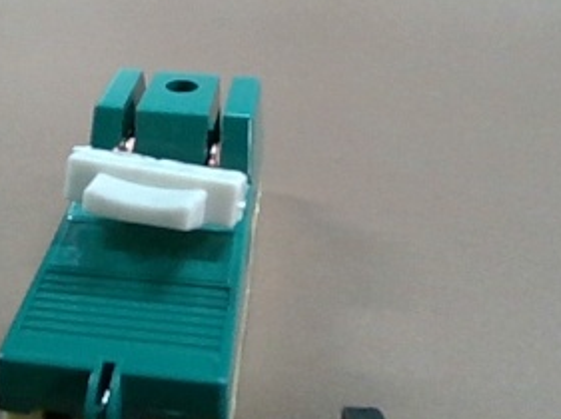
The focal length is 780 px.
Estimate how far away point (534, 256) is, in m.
0.224
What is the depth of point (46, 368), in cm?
14.1
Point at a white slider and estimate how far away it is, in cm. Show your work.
Location: (126, 188)
Endpoints: (67, 177), (244, 206)
Size in pixels = √((244 − 67)² + (206 − 177)²) = 179 px
True size ≈ 3.9 cm
Distance from the camera = focal length × true size ÷ size in pixels = 780 × 3.9 ÷ 179 = 17.0 cm
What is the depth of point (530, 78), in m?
0.347
